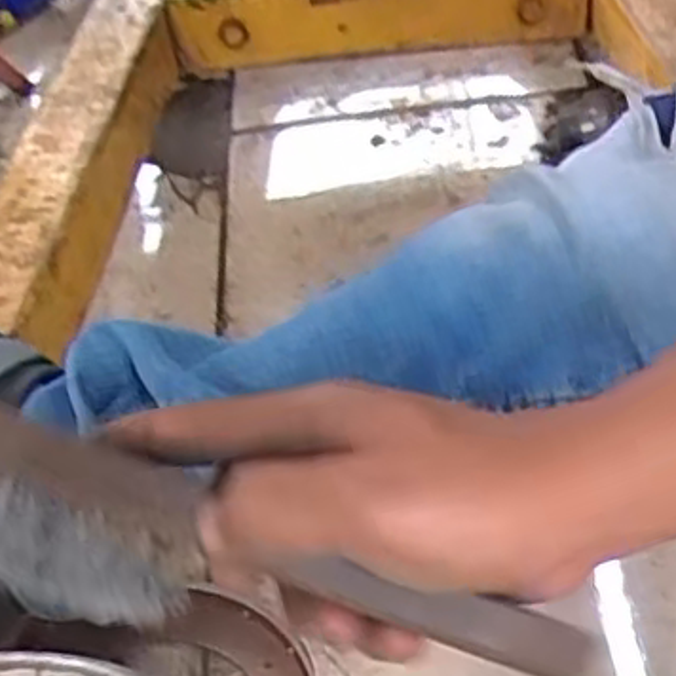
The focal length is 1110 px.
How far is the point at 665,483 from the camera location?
0.307 m

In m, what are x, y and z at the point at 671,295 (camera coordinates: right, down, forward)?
(0.140, -0.019, 0.458)

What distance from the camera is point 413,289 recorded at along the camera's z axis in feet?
1.799

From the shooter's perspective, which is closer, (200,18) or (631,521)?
(631,521)

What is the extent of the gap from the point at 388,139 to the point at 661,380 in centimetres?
94.2

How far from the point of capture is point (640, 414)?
305mm

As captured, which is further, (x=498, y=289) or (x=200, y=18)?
(x=200, y=18)

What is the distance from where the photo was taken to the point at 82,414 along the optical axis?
57.8 centimetres

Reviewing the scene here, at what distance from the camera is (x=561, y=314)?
502 millimetres

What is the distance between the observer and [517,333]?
1.673 feet

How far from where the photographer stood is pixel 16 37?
141.3cm

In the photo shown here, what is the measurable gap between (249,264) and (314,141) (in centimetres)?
21.6

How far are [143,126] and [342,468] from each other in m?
0.812

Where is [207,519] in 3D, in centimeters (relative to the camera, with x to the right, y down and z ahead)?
(-3.6, 5.1, 31.3)

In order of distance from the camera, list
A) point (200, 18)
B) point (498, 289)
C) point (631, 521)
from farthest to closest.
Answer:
point (200, 18) > point (498, 289) > point (631, 521)

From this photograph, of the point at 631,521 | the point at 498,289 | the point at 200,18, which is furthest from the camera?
the point at 200,18

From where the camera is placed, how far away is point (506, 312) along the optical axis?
51.9 centimetres

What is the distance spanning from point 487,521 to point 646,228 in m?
0.223

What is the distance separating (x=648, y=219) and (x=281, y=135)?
0.825 metres

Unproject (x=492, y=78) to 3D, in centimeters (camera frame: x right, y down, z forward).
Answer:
(19.4, -31.5, 140.8)

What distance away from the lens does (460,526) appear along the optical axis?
29.1 centimetres

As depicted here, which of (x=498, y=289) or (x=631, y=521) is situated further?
(x=498, y=289)

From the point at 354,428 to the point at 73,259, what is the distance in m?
0.607
